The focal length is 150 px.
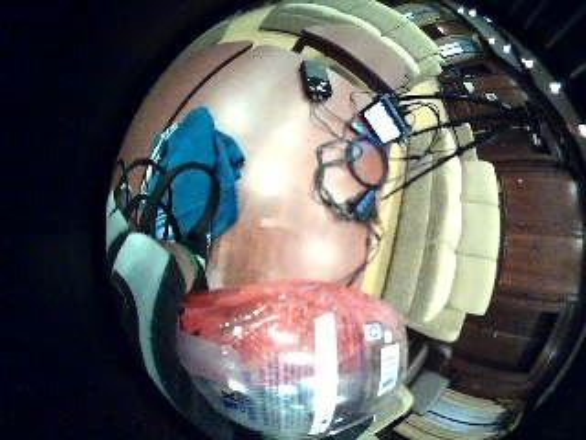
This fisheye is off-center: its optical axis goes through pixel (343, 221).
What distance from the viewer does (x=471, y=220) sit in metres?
0.96

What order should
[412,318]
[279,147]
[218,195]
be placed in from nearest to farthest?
[218,195]
[279,147]
[412,318]

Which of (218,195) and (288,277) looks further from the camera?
(288,277)

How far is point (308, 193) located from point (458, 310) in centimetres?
134.7

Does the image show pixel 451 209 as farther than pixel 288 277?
Yes

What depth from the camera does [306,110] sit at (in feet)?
0.95

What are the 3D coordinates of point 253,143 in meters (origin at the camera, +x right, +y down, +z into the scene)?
(-0.178, -0.154, 0.234)

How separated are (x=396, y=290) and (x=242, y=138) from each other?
1190 millimetres

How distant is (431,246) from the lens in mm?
898

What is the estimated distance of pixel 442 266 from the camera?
2.739 feet

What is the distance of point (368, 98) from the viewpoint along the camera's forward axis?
16.08 inches

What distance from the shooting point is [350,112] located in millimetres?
361

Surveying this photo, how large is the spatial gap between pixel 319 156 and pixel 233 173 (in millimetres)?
181

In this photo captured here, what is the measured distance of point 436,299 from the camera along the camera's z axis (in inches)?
32.60

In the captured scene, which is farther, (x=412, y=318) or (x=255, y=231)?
(x=412, y=318)

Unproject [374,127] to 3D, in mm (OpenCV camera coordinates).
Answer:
(90, -279, 380)

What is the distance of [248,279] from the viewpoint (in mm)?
237

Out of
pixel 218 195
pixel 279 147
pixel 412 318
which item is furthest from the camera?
pixel 412 318

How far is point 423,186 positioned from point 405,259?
1.933 feet

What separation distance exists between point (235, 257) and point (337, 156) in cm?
31.4

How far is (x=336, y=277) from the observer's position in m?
0.35

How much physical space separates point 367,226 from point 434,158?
1.07m

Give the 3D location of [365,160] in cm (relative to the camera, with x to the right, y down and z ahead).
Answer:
(5.9, -16.8, 38.7)
